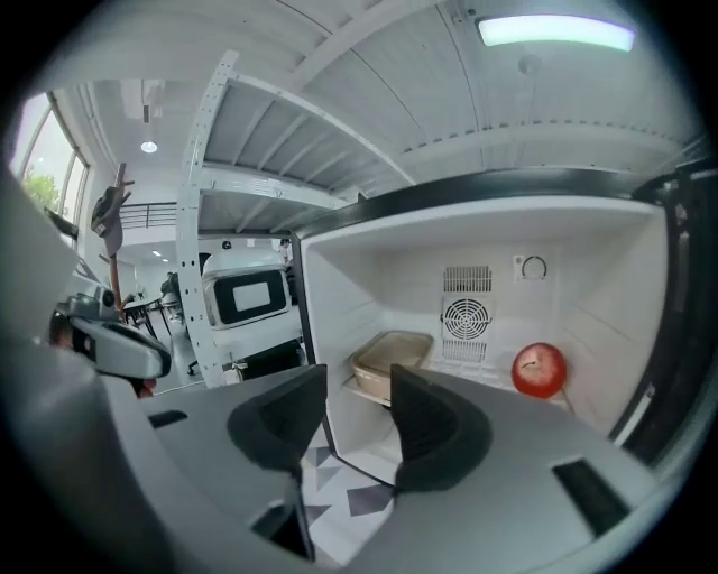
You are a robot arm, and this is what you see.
What is the direct line distance between the point at column 346, row 132 and the point at column 322, row 146?
[a] 17.0 cm [b] 5.7 cm [c] 9.8 cm
Answer:
a
What is the direct line distance between the point at column 506, row 244 and the point at column 337, row 149?
[a] 48.6 cm [b] 68.8 cm [c] 137.8 cm [d] 97.4 cm
Answer:
d
What is the direct line distance between the point at column 424, row 220 and the point at column 487, row 252?
[a] 62.6 cm [b] 30.7 cm [c] 43.8 cm [d] 21.5 cm
Answer:
d
Which has the larger depth value, the point at column 322, row 146 or the point at column 332, row 248?
[a] the point at column 332, row 248 [b] the point at column 322, row 146
Answer:
b
How far from the camera would you say the point at column 424, row 220 is?
[a] 2.7 cm [b] 1.3 cm [c] 12.6 cm [d] 5.8 cm
Answer:
c
For this image, determine the depth of the point at column 506, row 244.
[a] 111.9 cm [b] 51.0 cm [c] 10.6 cm [d] 23.2 cm
Answer:
d
